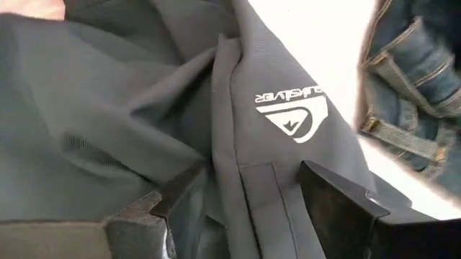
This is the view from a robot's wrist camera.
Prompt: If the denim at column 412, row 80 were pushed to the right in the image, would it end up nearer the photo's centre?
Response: No.

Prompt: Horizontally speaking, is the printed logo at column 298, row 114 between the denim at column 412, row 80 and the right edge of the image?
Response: No.

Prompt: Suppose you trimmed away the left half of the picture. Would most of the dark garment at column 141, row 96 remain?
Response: No.

